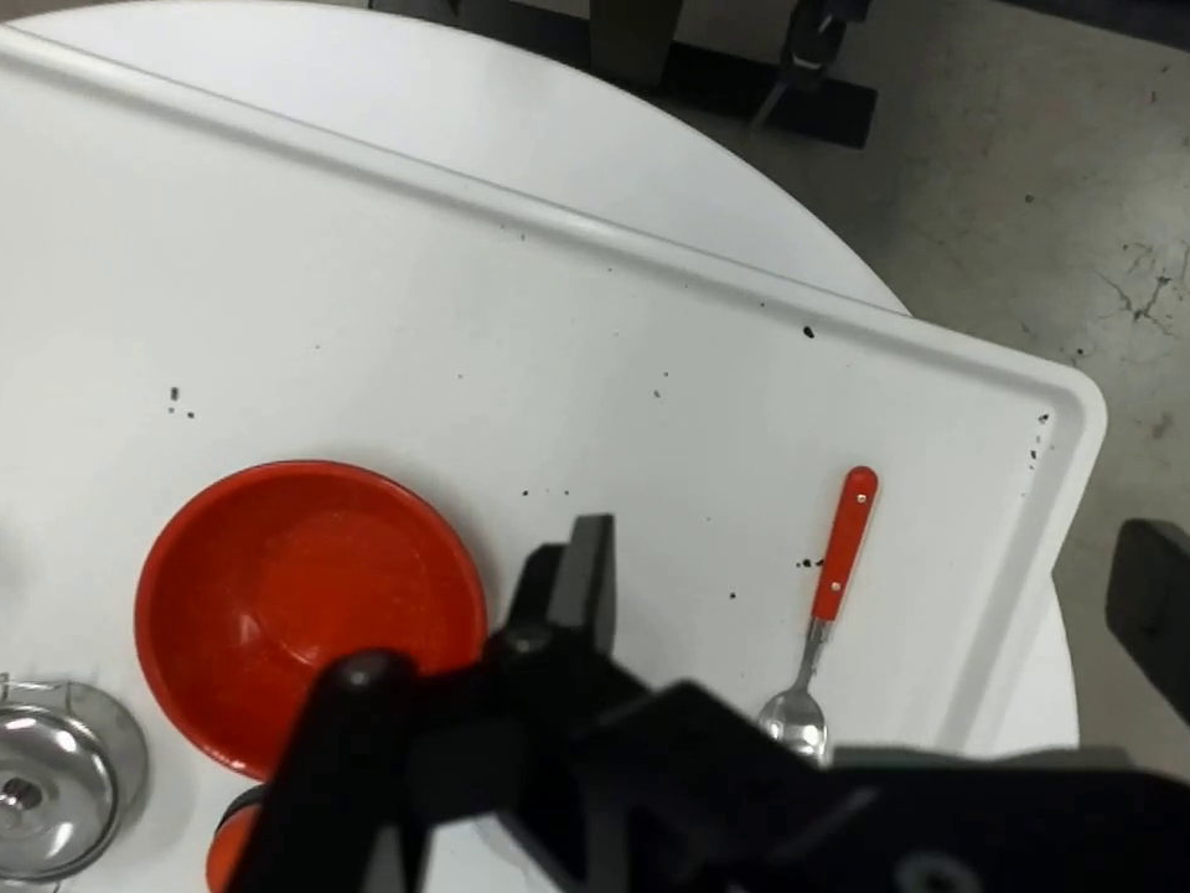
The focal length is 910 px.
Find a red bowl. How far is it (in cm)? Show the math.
Location: (310, 566)
Opposite edges: (149, 683), (440, 517)
Apparent size = √((440 − 149)² + (683 − 517)²) = 335 px
Real size ≈ 17.0 cm
Distance from the camera = focal length × real size ÷ apparent size = 910 × 17.0 ÷ 335 = 46.2 cm
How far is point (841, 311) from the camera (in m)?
0.46
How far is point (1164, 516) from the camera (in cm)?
126.6
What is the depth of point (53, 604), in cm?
48.4
